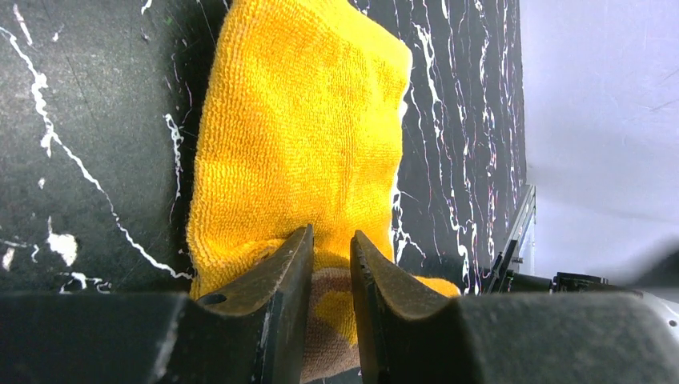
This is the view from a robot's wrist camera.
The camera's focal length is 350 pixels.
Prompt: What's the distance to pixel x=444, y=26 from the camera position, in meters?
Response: It's 0.296 meters away.

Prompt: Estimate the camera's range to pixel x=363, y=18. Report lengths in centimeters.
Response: It's 15.2 centimeters away.

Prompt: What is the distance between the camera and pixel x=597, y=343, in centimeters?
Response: Estimated at 3.1 centimeters.

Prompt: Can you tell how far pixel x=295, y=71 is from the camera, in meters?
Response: Roughly 0.126 meters.

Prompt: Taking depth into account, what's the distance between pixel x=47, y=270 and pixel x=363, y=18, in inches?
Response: roughly 5.7 inches

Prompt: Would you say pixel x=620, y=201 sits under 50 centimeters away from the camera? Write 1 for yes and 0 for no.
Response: 0

